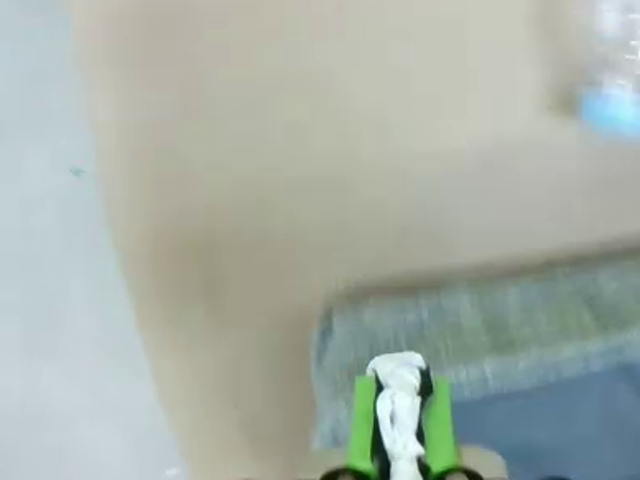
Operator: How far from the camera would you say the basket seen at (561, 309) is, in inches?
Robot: 9.7 inches.
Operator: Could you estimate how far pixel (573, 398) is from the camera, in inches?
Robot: 12.3 inches.
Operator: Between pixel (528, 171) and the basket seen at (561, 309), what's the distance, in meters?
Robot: 0.074 meters.
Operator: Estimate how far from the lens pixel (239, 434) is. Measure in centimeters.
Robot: 32.5 centimeters.
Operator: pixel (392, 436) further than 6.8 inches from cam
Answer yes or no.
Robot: No.
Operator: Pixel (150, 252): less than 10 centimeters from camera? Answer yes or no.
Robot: No.
